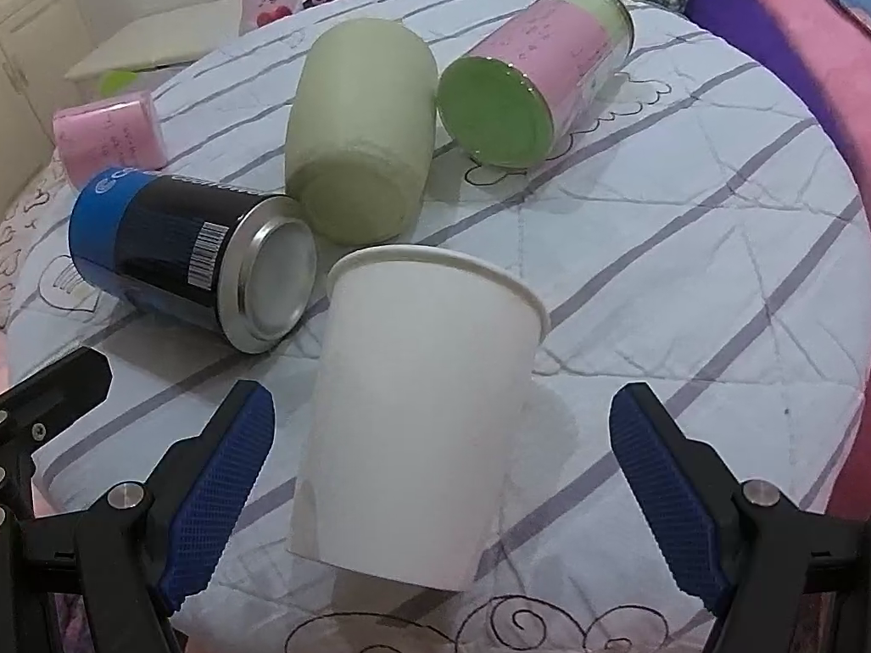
object width the white paper cup at (432,337) - 0.06 metres
which farther the white paper cup at (432,337) or the pale green cup at (361,122) - The pale green cup
Euclidean distance the pale green cup at (361,122) to the white paper cup at (432,337) - 0.11 metres
